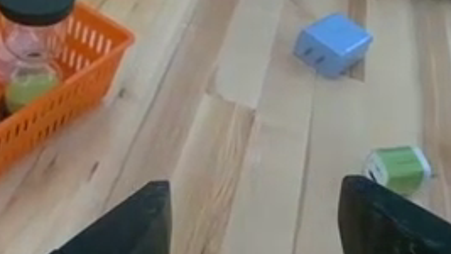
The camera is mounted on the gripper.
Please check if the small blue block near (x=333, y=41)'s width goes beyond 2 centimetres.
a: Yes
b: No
a
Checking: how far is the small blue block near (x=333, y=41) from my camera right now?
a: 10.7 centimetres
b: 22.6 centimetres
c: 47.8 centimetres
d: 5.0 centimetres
c
